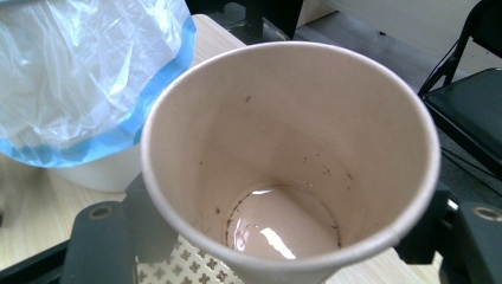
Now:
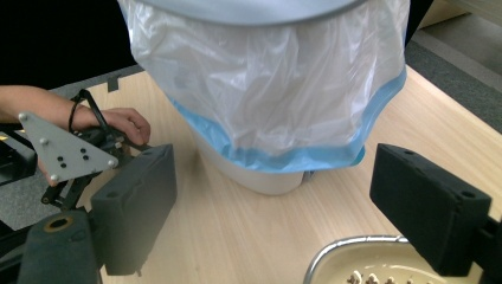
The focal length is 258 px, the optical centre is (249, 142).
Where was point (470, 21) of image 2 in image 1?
[341, 18]
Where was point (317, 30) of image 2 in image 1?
[22, 15]
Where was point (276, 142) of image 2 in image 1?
[59, 134]
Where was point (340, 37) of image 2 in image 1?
[56, 22]
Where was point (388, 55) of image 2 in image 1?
[152, 39]
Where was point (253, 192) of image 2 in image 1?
[103, 193]
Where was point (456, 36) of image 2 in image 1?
[332, 29]
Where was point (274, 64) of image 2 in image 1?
out of view
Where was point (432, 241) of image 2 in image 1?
on the gripper
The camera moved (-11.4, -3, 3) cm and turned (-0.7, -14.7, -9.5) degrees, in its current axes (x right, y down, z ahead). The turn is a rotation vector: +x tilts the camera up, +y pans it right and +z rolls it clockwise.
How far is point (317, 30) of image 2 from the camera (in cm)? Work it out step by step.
In image 1: (22, 15)
Lens distortion: small
With the camera's turn undone = (22, 15) rotated by (0.7, 14.7, 9.5) degrees = (138, 5)
Shift in x = 138 - 317 = -179 px
Pixels from centre = 138 - 249 = -111 px
Depth = (focal length * move right - pixels from centre * move ahead) / shift = (258 * (-11.4) - (-111) * 3) / (-179) = (-2941.2 - (-333)) / (-179) = -2608.2 / (-179) = 14.6 cm
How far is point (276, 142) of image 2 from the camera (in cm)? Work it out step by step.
In image 1: (59, 134)
Lens distortion: small
With the camera's turn undone = (59, 134) rotated by (0.7, 14.7, 9.5) degrees = (150, 110)
Shift in x = 150 - 276 = -126 px
Pixels from centre = 150 - 249 = -99 px
Depth = (focal length * move right - pixels from centre * move ahead) / shift = (258 * (-11.4) - (-99) * 3) / (-126) = (-2941.2 - (-297)) / (-126) = -2644.2 / (-126) = 21.0 cm
